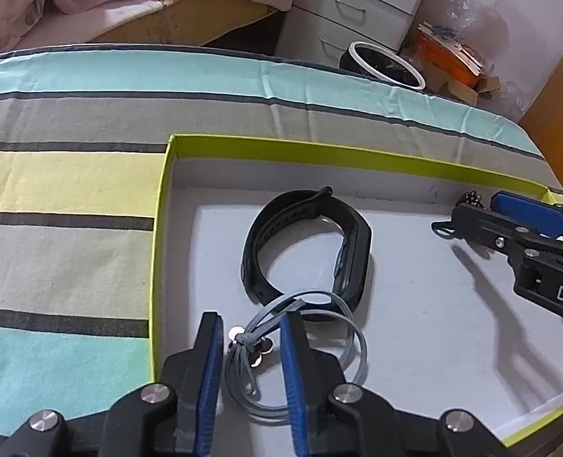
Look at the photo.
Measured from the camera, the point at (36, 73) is 20.2 cm away.
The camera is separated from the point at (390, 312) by 16.7 cm.
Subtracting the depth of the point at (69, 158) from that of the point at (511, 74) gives 106.9 cm.
